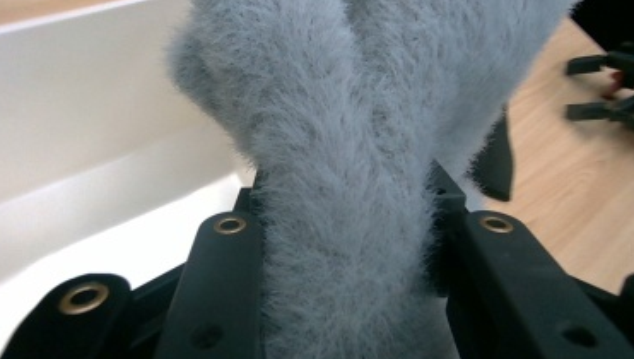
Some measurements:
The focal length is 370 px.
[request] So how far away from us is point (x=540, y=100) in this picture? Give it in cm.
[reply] 47.6
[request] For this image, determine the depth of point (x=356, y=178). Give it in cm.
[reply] 7.7
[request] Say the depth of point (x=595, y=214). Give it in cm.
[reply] 41.6
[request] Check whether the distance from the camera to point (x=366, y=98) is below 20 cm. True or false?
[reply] true
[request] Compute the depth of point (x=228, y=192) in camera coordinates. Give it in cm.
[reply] 32.5
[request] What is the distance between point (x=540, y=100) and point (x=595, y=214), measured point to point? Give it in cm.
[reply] 15.7
